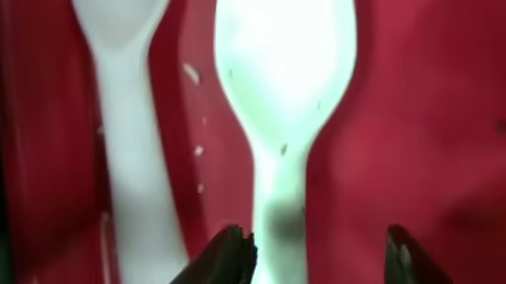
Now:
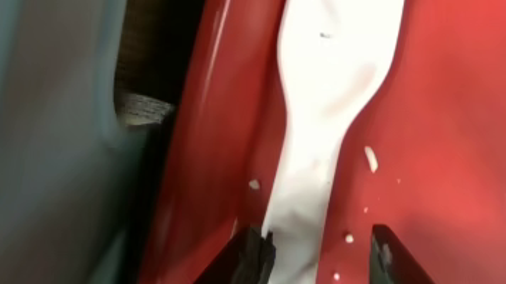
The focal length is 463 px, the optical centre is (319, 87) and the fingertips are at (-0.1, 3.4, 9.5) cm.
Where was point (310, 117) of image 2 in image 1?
[116, 52]
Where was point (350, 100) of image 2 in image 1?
[144, 22]
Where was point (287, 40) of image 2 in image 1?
out of view
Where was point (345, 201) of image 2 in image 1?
[183, 116]
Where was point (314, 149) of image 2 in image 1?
[130, 77]
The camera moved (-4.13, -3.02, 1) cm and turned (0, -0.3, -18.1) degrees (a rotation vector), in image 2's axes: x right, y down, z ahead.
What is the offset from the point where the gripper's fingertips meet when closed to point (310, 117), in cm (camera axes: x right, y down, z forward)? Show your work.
Match in image 1: (116, 52)
Lens distortion: small
With the camera's turn undone = (116, 52) rotated by (0, 0.3, 18.1) degrees = (140, -9)
Disparity in x = 140 - 310 = -170 px
Pixels from centre = 140 - 319 = -179 px
Depth = (focal length * move right - pixels from centre * move ahead) / disparity = (463 * (-4.13) - (-179) * 1) / (-170) = (-1912.19 - (-179)) / (-170) = -1733.19 / (-170) = 10.2 cm
Right of the camera = (x - centre x) * depth / focal length = (310 - 319) * 10.2 / 463 = -0.2 cm
Down from the camera = (y - centre y) * depth / focal length = (117 - 87) * 10.2 / 463 = 0.7 cm
Offset = (right, down, depth) - fingertips = (-0.2, 0.7, 10.2) - (-0.1, 3.4, 9.5) = (-0.1, -2.7, 0.7) cm
If I closed now, would that point be between the fingertips? no
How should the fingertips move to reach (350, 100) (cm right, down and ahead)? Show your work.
Match in image 1: (144, 22)
Lens distortion: small
With the camera's turn undone = (144, 22) rotated by (0, 0.3, 18.1) degrees = (176, -29)
Disparity in x = 176 - 350 = -174 px
Pixels from centre = 176 - 319 = -143 px
Depth = (focal length * move right - pixels from centre * move ahead) / disparity = (463 * (-4.13) - (-143) * 1) / (-174) = (-1912.19 - (-143)) / (-174) = -1769.19 / (-174) = 10.2 cm
Right of the camera = (x - centre x) * depth / focal length = (350 - 319) * 10.2 / 463 = 0.7 cm
Down from the camera = (y - centre y) * depth / focal length = (100 - 87) * 10.2 / 463 = 0.3 cm
Offset = (right, down, depth) - fingertips = (0.7, 0.3, 10.2) - (-0.1, 3.4, 9.5) = (0.8, -3.1, 0.7) cm
If I closed now, would that point be between the fingertips? no
